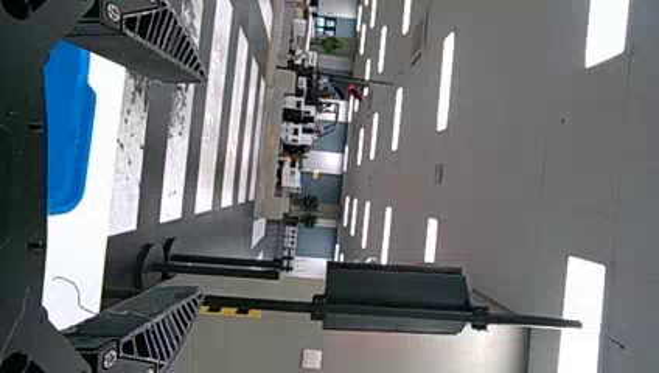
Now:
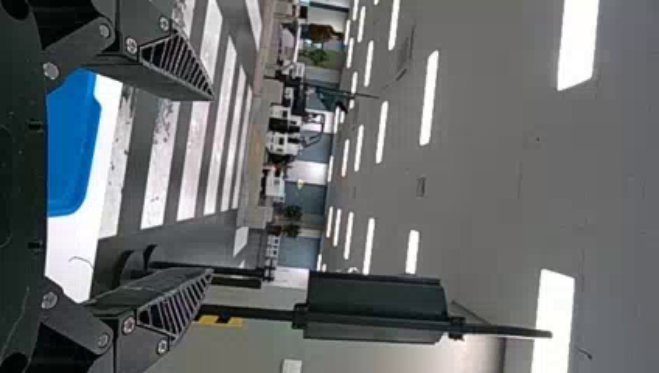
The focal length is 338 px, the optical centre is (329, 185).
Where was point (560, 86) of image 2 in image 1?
[588, 63]
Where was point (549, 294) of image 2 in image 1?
[577, 282]
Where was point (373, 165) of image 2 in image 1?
[389, 153]
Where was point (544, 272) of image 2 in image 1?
[572, 260]
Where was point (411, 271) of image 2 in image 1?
[430, 260]
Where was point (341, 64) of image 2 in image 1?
[354, 51]
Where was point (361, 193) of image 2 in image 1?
[377, 181]
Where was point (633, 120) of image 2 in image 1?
out of view
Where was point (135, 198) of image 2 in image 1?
[153, 192]
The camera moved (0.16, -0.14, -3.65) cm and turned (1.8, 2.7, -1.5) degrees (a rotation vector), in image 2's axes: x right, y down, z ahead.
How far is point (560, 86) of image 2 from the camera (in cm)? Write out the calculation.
In image 1: (588, 63)
Lens distortion: small
Corrected for the turn = (588, 63) rotated by (-1.8, -2.7, 1.5) degrees = (564, 85)
Shift in x = 564 − 560 = 4 px, too small to triangulate
Depth ≈ 221.4 cm
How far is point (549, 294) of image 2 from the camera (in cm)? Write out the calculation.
In image 1: (577, 282)
Lens distortion: small
Corrected for the turn = (577, 282) rotated by (-1.8, -2.7, 1.5) degrees = (553, 296)
Shift in x = 553 − 549 = 4 px, too small to triangulate
Depth ≈ 208.4 cm
